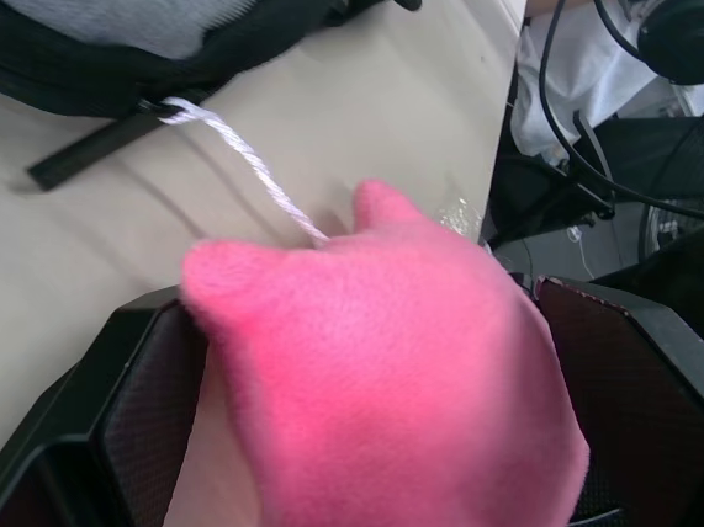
Q1. Say the depth of point (337, 445).
a) 73 mm
b) 45 mm
c) 117 mm
A1. a

Q2. Please verify whether the lens is less than 100 mm from point (493, 370).
a) No
b) Yes
A2. b

Q3. Does the camera see point (253, 266) at a greater distance than point (376, 154)?
a) No
b) Yes
A3. a

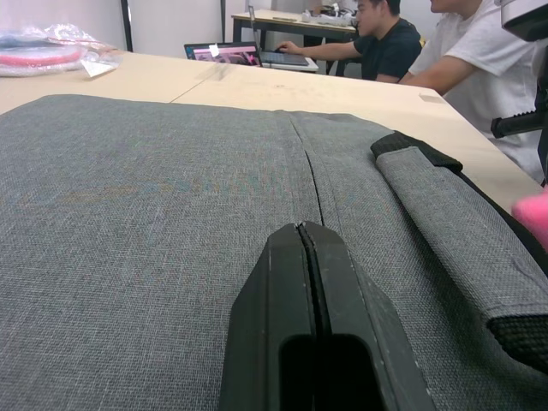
Q4. Say the depth of point (260, 120).
a) 225 mm
b) 133 mm
c) 380 mm
A4. a

Q5. Please verify whether the lens is less than 46 mm from point (475, 349).
a) No
b) Yes
A5. a

Q6. Does the camera see point (20, 52) at a greater distance than point (122, 153)?
a) No
b) Yes
A6. b

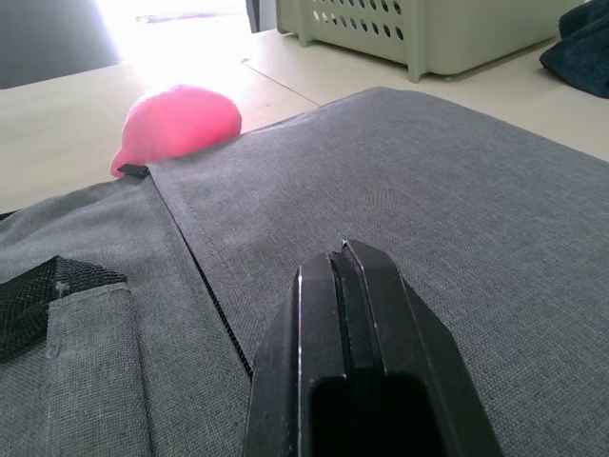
Q7. Say the depth of point (558, 366).
a) 82 mm
b) 47 mm
A7. a

Q8. Please verify whether the lens is less than 46 mm from point (437, 279).
a) No
b) Yes
A8. a

Q9. Does the camera see point (494, 168) at a greater distance than point (258, 262)?
a) Yes
b) No
A9. a

